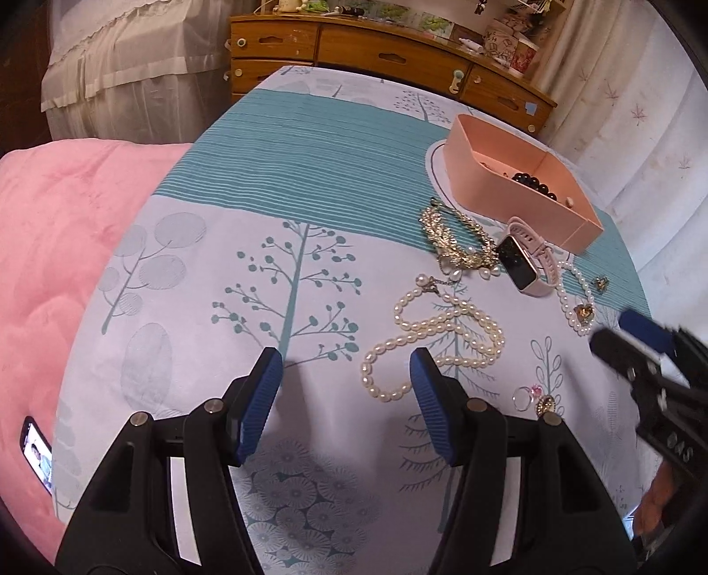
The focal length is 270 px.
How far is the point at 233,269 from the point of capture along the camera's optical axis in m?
0.156

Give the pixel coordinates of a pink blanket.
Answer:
(53,247)

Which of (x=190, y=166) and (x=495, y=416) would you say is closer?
(x=495, y=416)

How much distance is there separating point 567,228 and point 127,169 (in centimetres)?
66.9

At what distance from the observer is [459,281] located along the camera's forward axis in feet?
0.585

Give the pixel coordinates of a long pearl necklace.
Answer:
(447,327)

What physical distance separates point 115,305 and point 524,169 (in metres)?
0.449

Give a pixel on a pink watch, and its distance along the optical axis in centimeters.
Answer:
(526, 261), 17.2 centimeters

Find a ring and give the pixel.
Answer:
(524, 396)

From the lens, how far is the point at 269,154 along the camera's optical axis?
8.58 inches

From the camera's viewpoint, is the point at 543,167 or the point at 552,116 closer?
the point at 543,167

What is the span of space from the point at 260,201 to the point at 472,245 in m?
0.165

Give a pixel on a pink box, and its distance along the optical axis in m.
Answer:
(522,194), 0.190 m

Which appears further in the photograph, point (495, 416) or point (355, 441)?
point (355, 441)

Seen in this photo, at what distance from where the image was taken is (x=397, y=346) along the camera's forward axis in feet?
0.483

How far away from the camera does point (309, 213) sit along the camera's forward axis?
188 mm

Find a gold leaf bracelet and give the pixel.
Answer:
(460, 243)

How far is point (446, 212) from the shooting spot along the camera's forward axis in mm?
214

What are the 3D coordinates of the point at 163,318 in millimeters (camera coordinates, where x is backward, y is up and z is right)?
(-131, -24, -107)

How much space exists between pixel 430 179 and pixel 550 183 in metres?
0.205

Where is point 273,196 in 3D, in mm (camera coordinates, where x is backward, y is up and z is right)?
(-191, 61, -55)

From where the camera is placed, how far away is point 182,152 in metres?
0.397

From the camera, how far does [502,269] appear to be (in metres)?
0.192
